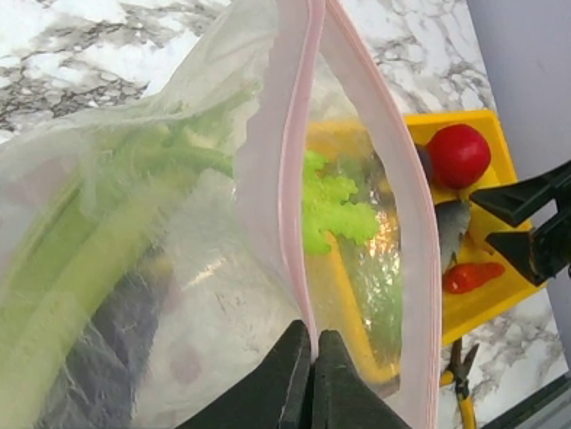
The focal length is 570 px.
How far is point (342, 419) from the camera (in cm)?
8.5
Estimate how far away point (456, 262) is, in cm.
71.0
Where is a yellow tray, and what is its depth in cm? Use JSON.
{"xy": [470, 309], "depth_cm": 69.2}
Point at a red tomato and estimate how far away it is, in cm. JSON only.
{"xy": [459, 154], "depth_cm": 67.9}
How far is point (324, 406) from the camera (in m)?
0.091
